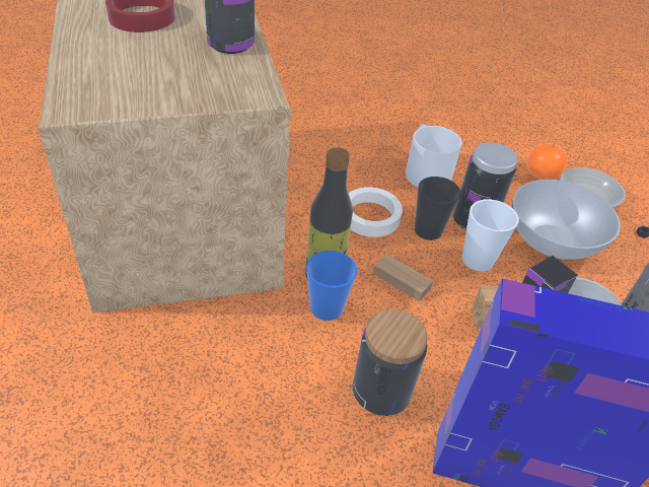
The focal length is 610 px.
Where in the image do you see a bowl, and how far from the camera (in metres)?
(564, 219), 1.088 metres

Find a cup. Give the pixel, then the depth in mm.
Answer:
(486,239), 940 mm

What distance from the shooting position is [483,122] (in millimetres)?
1312

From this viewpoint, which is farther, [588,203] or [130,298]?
[588,203]

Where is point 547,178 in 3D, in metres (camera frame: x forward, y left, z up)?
(1.157, -0.410, 0.121)

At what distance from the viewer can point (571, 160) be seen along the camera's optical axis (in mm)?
1235

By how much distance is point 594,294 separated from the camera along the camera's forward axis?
0.865 m

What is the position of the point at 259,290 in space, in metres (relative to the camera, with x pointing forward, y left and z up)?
(0.928, 0.100, -0.072)

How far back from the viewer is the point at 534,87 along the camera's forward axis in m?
1.432

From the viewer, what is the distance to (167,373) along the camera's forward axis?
2.665ft

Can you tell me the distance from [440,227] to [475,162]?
0.117 m

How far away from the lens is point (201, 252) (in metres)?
0.842

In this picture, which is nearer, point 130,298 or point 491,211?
point 130,298

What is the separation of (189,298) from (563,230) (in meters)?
0.643

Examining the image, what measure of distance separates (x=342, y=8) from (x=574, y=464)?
1.349 metres

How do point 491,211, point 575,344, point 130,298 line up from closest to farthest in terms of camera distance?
point 575,344 → point 130,298 → point 491,211

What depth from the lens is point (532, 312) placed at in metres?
0.555

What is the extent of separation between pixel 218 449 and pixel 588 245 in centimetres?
68.8

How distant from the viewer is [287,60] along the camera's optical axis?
144.4cm
